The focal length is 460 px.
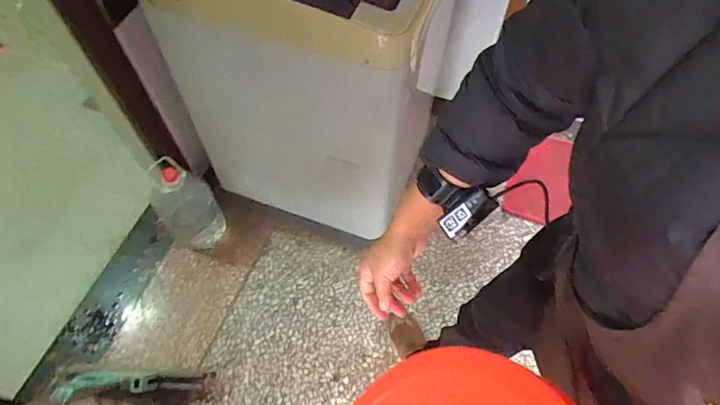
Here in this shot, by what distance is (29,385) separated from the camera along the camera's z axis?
1227mm

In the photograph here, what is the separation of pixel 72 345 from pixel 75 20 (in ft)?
2.835

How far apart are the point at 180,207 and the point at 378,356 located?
0.715 metres

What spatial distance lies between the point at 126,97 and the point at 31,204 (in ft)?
2.407

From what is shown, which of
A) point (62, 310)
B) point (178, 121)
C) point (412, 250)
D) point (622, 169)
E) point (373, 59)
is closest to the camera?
point (622, 169)

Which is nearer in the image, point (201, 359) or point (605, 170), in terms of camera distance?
point (605, 170)

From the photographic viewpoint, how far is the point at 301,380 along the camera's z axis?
1.266 m

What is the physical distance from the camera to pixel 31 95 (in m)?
1.405

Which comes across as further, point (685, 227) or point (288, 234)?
point (288, 234)

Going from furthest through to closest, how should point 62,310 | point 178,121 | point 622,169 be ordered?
point 62,310 > point 178,121 > point 622,169

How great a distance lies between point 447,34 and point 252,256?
85.0cm

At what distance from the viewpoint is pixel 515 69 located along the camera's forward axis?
0.449 metres

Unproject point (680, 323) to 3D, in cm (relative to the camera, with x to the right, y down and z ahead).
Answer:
(17.0, 6.4, 24.6)

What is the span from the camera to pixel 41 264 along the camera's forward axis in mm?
1590

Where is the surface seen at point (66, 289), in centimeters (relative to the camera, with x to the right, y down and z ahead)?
(-103.9, 30.9, 163.9)

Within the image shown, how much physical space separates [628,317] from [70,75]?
1.559 metres

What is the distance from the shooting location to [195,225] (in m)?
1.394

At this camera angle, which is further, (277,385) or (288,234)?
(288,234)

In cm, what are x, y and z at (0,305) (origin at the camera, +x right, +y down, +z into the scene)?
(-122.8, 35.3, 157.9)

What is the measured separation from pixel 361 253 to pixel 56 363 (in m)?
0.893

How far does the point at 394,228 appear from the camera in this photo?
594mm

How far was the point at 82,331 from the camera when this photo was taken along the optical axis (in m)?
1.289

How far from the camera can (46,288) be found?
1.617 meters
